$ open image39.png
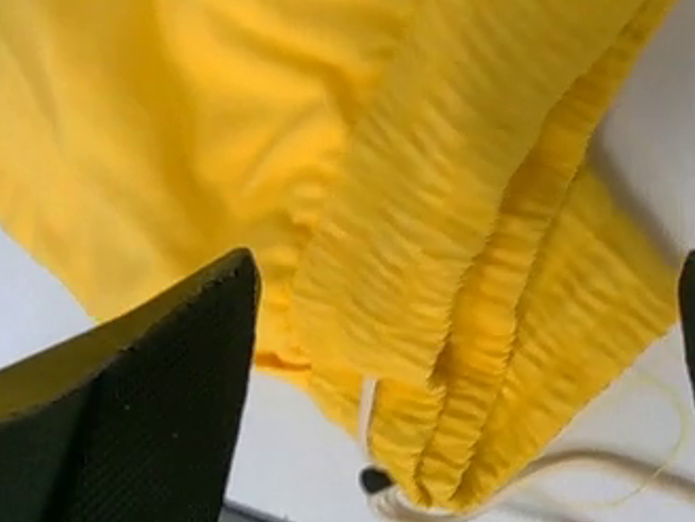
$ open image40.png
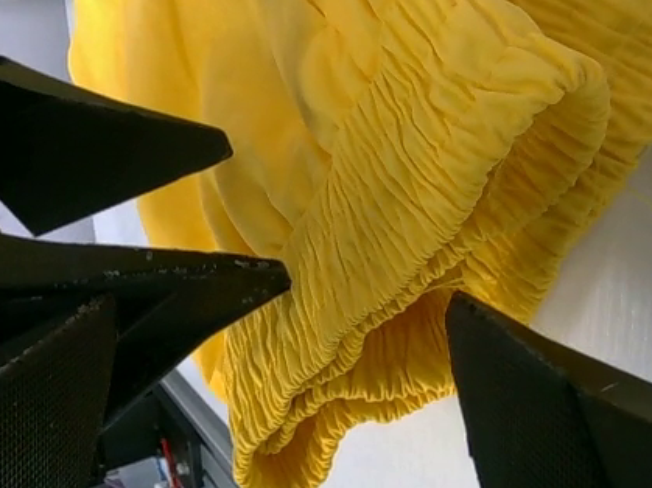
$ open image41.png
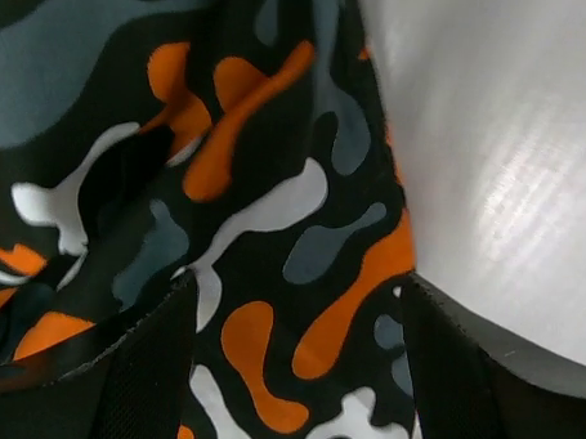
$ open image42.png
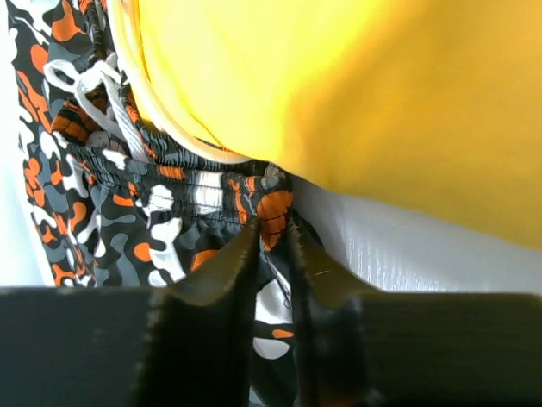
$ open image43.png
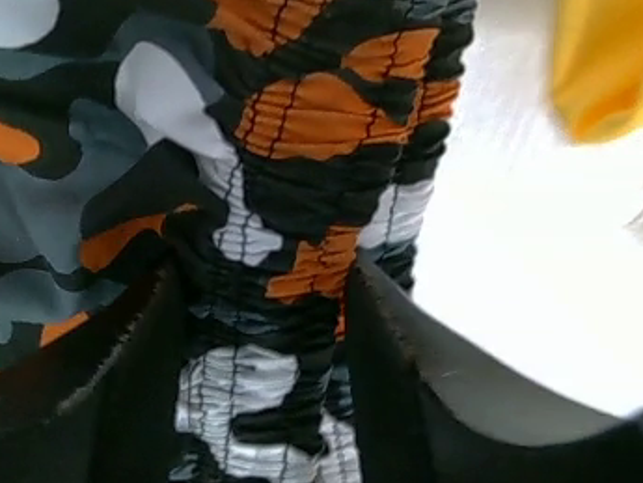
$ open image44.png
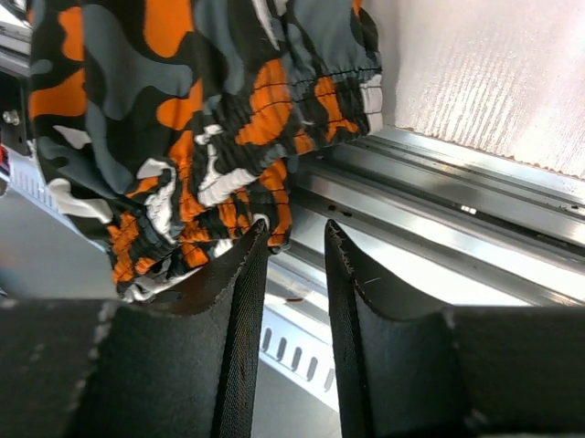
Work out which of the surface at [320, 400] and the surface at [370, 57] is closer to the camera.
That would be the surface at [370, 57].
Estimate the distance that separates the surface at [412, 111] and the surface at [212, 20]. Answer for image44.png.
Somewhere around 90 millimeters.
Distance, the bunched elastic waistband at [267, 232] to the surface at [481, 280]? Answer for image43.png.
Estimated: 70 millimeters.
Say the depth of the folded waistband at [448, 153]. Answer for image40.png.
132 millimeters, roughly.
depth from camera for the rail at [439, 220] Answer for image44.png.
Roughly 160 millimeters from the viewpoint.
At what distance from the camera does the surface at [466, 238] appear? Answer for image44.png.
Close to 155 millimeters.
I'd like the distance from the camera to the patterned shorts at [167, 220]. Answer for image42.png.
Looks like 156 millimeters.
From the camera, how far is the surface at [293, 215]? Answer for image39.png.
It's about 276 millimeters away.
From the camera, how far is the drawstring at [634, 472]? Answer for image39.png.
Its depth is about 254 millimeters.
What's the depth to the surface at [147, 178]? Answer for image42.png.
The depth is 153 millimeters.
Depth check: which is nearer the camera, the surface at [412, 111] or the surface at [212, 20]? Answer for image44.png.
That would be the surface at [212, 20].
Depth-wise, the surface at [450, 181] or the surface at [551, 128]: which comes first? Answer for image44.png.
The closer one is the surface at [551, 128].
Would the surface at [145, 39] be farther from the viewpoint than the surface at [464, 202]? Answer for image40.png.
Yes
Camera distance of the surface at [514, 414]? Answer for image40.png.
Its depth is about 108 millimeters.
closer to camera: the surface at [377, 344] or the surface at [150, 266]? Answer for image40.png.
The nearer one is the surface at [150, 266].
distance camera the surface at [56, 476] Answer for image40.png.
Looks like 101 millimeters.
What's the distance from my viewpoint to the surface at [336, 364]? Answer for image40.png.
Roughly 179 millimeters.
